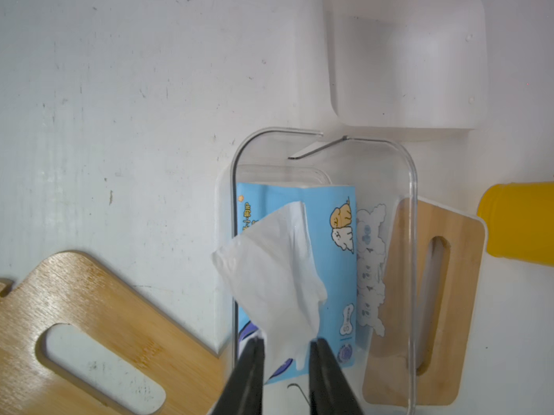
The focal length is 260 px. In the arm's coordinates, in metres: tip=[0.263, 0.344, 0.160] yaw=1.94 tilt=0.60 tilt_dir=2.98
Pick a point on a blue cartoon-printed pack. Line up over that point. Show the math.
Blue cartoon-printed pack: at (328, 201)
Where the gripper would land: (227, 268)
Offset right in the image ≈ 0.065 m
Offset up in the image ≈ 0.056 m
Image right, in the arm's axes = (cos(yaw), sin(yaw)) = (cos(1.94), sin(1.94)) = (-0.361, 0.933)
Image up, in the arm's axes = (-sin(yaw), cos(yaw)) = (-0.933, -0.361)
Move = offset right · image right + offset up · image up = 0.065 · (-0.361, 0.933) + 0.056 · (-0.933, -0.361) = (-0.076, 0.040) m
Goal = tip + move = (0.263, 0.344) + (-0.076, 0.040) = (0.187, 0.384) m
Length of the move = √((-0.076)² + 0.040²) = 0.086 m
Lined up already (within 0.02 m)? 0.086 ≥ 0.02, so no
